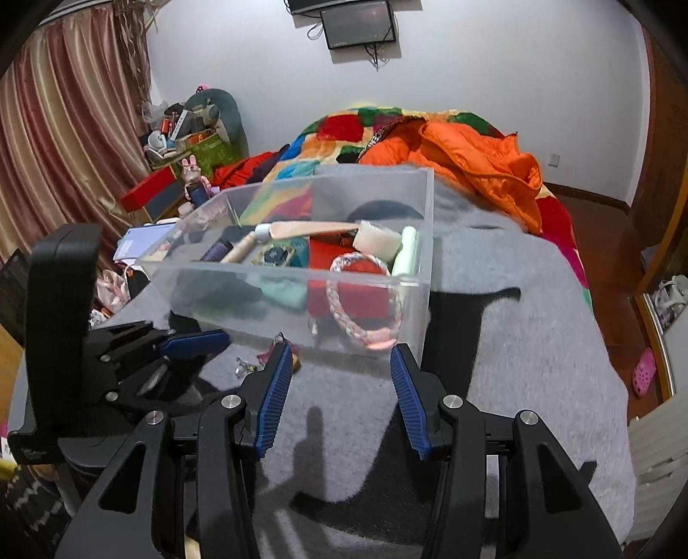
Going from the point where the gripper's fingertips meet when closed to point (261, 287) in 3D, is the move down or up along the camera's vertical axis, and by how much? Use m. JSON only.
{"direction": "up", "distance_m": 0.035}

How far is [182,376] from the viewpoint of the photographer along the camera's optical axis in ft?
0.594

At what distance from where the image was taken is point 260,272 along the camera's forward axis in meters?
0.145

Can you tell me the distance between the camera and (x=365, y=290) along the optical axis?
12.7 cm

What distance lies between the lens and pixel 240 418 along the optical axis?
71 millimetres

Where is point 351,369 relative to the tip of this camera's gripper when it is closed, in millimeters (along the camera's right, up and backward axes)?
(7, -19, -41)

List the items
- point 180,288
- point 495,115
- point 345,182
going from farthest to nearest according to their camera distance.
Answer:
1. point 495,115
2. point 345,182
3. point 180,288

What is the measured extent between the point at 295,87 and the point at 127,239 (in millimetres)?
1366

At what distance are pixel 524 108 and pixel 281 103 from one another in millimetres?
1606

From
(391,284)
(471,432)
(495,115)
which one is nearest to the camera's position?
(471,432)

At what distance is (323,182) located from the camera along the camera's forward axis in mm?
261

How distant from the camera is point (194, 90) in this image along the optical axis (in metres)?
1.391

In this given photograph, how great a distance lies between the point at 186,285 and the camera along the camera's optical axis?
0.190m

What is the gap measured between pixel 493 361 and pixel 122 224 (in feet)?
6.743

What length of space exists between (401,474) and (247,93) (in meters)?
2.063

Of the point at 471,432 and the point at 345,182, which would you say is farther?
the point at 345,182

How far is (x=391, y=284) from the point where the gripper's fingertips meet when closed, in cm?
4.5

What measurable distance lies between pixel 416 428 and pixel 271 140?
202.7 cm

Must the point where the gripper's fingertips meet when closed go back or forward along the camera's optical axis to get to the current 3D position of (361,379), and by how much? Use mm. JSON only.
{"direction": "forward", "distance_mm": 34}

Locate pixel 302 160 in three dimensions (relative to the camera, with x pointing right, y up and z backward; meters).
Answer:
(-0.106, 0.366, -0.712)

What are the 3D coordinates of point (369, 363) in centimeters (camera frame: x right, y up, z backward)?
(2.0, -5.2, -17.1)

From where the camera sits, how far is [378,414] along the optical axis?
14.3 cm

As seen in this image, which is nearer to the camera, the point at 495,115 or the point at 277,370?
the point at 277,370

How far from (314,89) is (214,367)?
177.3 cm

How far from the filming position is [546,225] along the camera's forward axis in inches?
18.34

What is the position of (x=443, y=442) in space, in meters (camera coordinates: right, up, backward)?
(0.030, -0.046, -0.063)
